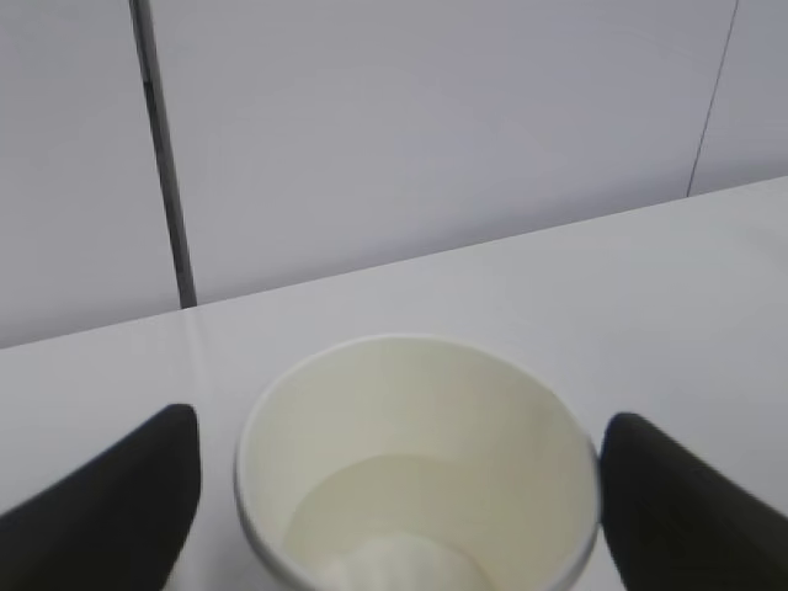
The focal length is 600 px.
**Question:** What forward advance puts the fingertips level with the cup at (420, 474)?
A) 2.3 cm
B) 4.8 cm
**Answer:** B

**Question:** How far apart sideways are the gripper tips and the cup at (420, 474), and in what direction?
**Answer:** right 0.5 cm

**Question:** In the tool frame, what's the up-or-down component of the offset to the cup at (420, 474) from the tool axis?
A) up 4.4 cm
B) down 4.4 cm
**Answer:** B

